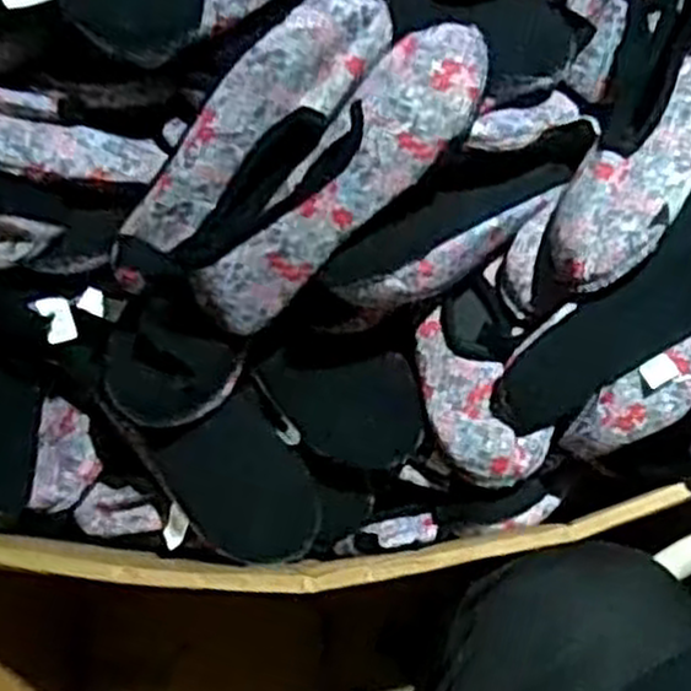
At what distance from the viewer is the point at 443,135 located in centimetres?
65.0

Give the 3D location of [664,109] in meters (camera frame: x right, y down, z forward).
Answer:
(0.216, -0.158, 0.641)

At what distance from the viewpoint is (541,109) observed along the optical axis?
0.703 meters

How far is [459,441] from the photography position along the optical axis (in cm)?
66.7

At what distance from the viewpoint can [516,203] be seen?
701mm

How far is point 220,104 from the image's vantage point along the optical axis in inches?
26.86

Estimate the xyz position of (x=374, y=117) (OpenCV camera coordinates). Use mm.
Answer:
(23, -142, 641)

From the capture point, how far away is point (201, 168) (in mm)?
700

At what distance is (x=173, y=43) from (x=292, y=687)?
20.06 inches

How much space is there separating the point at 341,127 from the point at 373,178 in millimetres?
59

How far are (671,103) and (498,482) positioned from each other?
0.929 feet

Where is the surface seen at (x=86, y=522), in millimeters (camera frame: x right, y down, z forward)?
(-197, 142, 783)

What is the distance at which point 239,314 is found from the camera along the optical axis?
70.8cm

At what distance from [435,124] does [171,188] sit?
18.8cm

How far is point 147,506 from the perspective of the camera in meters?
0.774

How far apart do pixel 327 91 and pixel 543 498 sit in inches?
12.67

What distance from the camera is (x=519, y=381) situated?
655mm
